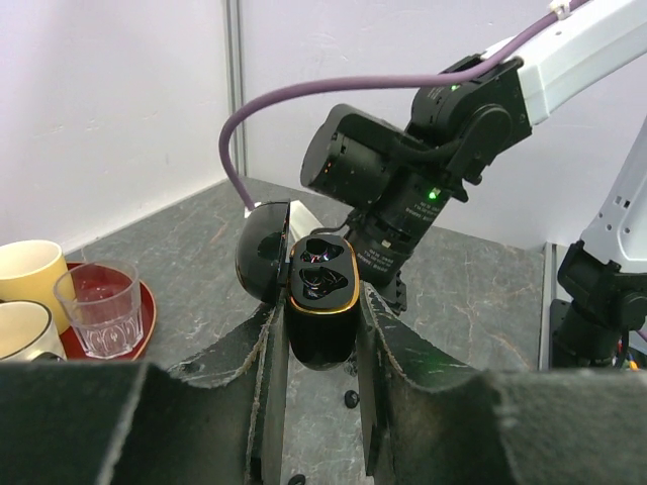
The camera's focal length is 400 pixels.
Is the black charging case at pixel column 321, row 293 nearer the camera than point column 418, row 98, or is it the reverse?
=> the black charging case at pixel column 321, row 293
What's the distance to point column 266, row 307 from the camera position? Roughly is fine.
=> ~119 millimeters
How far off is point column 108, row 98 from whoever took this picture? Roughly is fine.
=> ~664 millimeters
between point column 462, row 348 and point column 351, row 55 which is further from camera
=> point column 351, row 55
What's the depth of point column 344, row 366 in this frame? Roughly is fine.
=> ~468 millimeters
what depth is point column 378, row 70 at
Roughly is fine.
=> ~765 millimeters
